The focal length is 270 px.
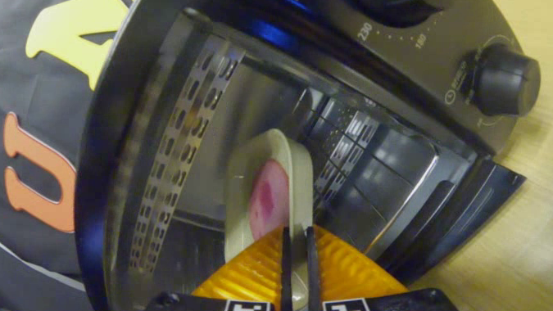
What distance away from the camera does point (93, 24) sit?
0.395 meters

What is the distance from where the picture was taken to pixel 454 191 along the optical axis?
125mm

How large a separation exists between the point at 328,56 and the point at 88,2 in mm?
620

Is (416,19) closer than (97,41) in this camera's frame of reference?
Yes

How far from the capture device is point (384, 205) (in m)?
0.163

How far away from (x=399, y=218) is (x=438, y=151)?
53 millimetres

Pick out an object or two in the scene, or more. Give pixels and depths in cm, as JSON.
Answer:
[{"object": "cream plate", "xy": [301, 182], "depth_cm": 15.0}, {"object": "black electric oven", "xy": [292, 30], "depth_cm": 6.7}]

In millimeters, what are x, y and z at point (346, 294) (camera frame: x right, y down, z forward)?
(23, 57, 80)

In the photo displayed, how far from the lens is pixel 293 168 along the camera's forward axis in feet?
0.494

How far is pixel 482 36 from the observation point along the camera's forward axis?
0.239 ft

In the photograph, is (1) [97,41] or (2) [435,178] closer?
(2) [435,178]

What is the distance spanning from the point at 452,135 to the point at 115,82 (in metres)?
0.135

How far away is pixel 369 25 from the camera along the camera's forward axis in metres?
0.066

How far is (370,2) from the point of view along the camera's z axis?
5.9cm

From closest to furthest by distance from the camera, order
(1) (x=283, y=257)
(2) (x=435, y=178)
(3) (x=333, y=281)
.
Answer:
(3) (x=333, y=281) < (1) (x=283, y=257) < (2) (x=435, y=178)

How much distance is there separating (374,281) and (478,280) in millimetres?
99

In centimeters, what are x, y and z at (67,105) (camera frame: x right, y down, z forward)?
(-47.1, -10.6, 44.3)

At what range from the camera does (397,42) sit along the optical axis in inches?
2.74
